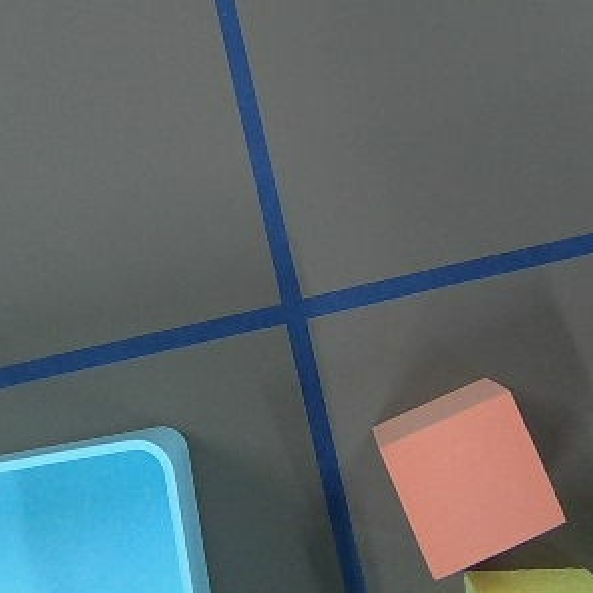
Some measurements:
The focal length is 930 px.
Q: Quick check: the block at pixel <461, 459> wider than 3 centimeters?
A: Yep
